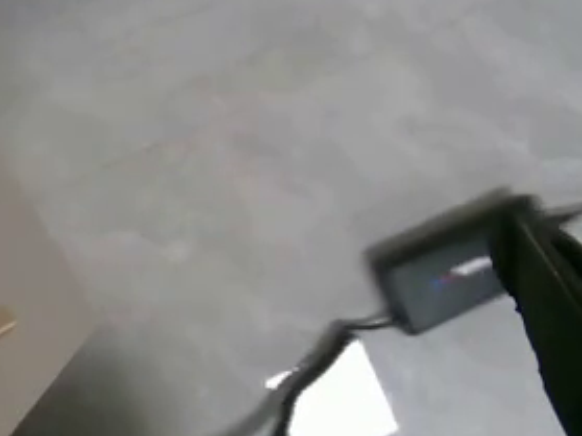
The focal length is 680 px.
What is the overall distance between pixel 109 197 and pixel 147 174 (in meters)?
0.052

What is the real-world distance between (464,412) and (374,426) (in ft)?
0.371

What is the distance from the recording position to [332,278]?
83.3 centimetres

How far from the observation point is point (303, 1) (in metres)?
0.861

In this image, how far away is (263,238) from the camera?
0.821 m

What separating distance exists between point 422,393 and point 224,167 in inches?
14.34

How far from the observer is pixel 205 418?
31.53 inches

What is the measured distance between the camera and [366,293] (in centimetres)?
84.1

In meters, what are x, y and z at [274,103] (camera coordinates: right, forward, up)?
(-0.024, 0.838, 0.138)

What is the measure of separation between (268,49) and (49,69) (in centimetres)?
26.6

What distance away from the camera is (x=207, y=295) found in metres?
0.805

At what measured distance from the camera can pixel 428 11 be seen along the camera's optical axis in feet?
2.920

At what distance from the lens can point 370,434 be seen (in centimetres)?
83.8

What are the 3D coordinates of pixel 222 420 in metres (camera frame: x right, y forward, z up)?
(-0.084, 0.804, -0.242)

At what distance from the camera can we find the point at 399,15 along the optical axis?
88.2cm

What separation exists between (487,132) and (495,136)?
1.2cm

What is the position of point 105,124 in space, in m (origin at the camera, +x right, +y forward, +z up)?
(-0.223, 0.796, 0.112)

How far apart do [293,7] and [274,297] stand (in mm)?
356
